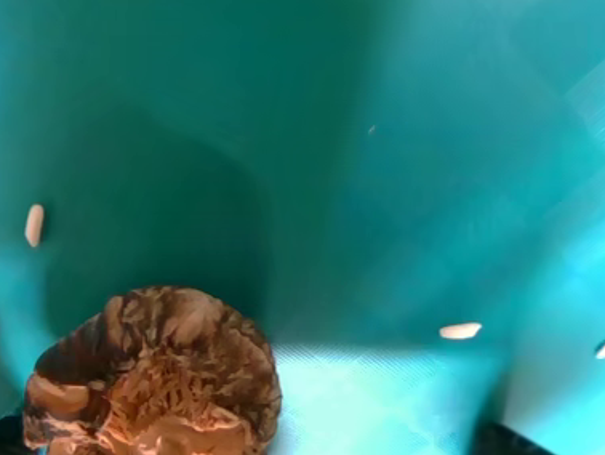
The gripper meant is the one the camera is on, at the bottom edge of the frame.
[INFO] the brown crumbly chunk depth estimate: 0.074 m
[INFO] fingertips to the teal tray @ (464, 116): 0.066 m
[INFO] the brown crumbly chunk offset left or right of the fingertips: 0.013 m left
